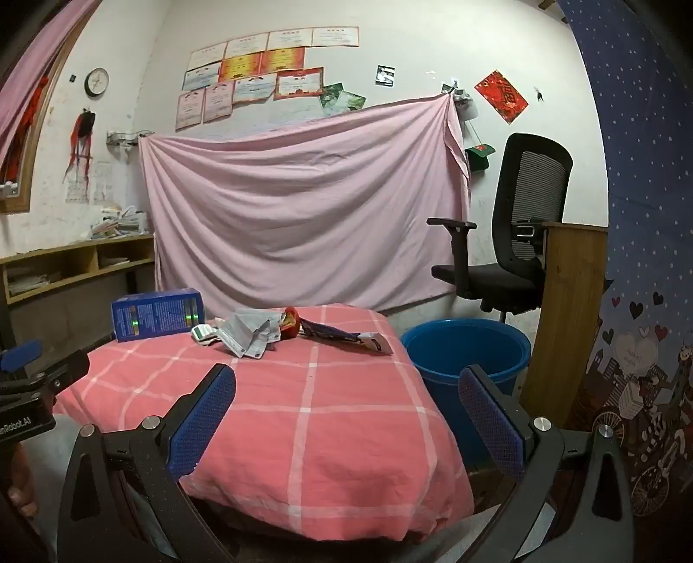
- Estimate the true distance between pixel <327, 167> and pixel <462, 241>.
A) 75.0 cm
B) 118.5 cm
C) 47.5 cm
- A) 75.0 cm
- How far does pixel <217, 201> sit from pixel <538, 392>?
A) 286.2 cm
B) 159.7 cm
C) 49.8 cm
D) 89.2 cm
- B) 159.7 cm
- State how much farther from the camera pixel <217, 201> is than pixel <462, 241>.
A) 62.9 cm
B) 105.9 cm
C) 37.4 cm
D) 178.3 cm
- C) 37.4 cm
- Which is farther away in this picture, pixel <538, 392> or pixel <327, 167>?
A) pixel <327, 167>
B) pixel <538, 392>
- A) pixel <327, 167>
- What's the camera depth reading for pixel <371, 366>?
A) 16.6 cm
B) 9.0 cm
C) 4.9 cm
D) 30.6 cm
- D) 30.6 cm
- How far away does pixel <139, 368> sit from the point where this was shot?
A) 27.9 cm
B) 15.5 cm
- A) 27.9 cm
